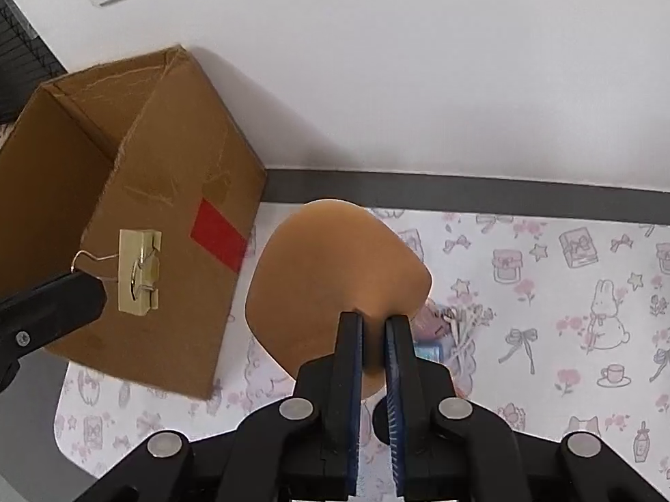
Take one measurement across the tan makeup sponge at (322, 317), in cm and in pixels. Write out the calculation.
Physical span ≈ 6.0 cm
Edges: (293, 376), (373, 215)
Span in the image = √((373 − 293)² + (376 − 215)²) = 180 px
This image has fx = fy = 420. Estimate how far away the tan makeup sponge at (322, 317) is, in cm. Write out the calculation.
Distance = focal length × physical span ÷ span in the image = 420 × 6.0 ÷ 180 = 14.0 cm
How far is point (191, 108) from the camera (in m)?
0.37
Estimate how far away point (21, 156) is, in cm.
40.7
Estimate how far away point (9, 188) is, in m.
0.39
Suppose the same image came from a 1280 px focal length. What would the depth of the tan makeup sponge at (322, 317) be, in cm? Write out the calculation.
Distance = focal length × physical span ÷ span in the image = 1280 × 6.0 ÷ 180 = 42.7 cm
